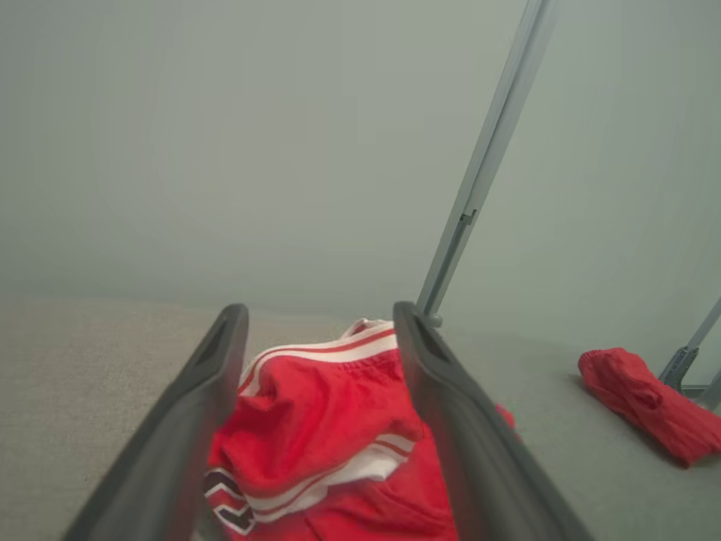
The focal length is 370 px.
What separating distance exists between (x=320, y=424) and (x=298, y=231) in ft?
1.86

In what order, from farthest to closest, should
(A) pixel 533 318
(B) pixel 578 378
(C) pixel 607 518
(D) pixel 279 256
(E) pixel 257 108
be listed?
(A) pixel 533 318 > (D) pixel 279 256 > (E) pixel 257 108 > (B) pixel 578 378 > (C) pixel 607 518

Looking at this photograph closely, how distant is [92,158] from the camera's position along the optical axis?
1.822 ft

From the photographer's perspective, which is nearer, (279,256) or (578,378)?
(578,378)

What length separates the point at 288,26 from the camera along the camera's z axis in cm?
57.2

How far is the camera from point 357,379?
0.671ft

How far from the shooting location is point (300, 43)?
58.7 cm

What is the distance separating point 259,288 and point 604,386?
0.58 metres

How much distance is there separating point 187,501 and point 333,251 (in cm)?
69.9

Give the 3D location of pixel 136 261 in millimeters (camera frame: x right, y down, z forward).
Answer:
(-410, -17, 642)

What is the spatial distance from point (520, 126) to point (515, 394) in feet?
1.86

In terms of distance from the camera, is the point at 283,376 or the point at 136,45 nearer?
the point at 283,376

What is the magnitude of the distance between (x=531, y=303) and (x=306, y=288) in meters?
0.60

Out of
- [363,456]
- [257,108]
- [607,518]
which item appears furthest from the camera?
[257,108]

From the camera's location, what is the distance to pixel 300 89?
2.018 ft

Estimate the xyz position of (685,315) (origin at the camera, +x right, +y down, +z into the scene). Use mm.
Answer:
(1017, 143, 1204)

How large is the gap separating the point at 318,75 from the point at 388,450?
599 millimetres

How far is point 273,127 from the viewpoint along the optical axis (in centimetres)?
62.5

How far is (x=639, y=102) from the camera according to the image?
82.6 centimetres

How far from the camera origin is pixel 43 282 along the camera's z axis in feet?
1.98

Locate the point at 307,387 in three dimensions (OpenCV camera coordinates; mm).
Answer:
(-27, 60, 188)

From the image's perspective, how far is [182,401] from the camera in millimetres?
68
